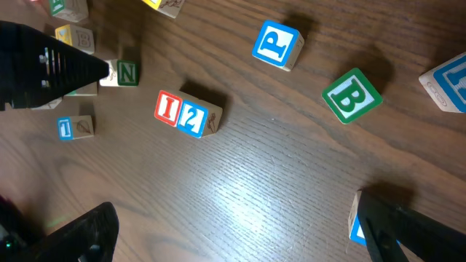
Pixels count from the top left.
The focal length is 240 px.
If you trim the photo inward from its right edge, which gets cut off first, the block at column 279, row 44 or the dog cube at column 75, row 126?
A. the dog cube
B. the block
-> B
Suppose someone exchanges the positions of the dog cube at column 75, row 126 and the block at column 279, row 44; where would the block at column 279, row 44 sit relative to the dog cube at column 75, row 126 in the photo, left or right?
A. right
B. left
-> B
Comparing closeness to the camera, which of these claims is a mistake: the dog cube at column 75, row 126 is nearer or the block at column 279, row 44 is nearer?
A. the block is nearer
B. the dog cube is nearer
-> B
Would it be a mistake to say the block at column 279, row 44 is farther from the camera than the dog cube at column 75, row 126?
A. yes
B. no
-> A
